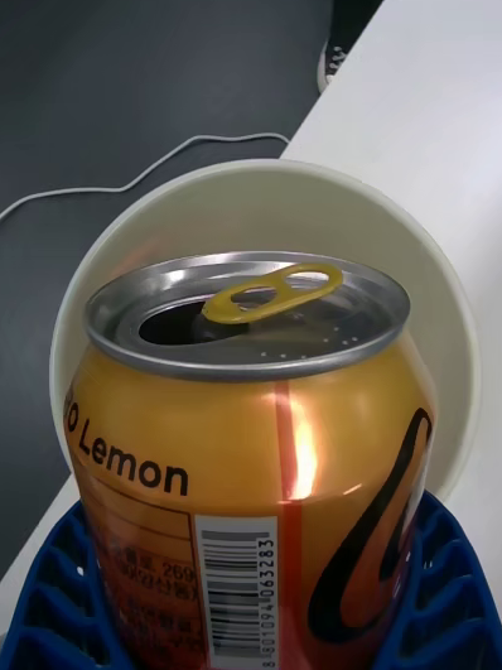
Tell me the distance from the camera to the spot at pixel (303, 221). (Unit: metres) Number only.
0.29
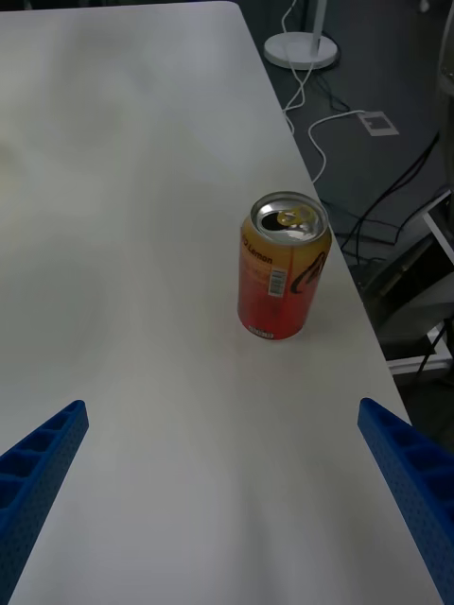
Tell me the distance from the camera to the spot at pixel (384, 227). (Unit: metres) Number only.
1.47
